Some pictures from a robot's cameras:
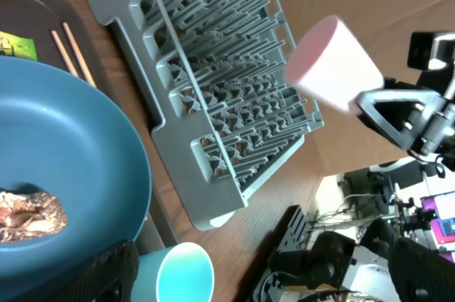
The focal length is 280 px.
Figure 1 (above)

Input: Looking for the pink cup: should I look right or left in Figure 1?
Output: right
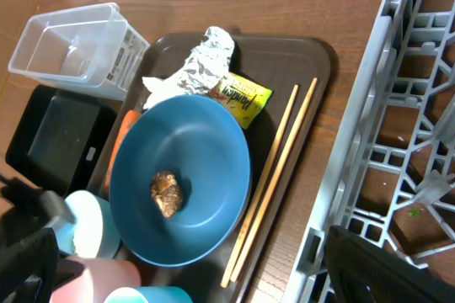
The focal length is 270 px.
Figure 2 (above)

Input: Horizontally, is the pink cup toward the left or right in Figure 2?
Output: left
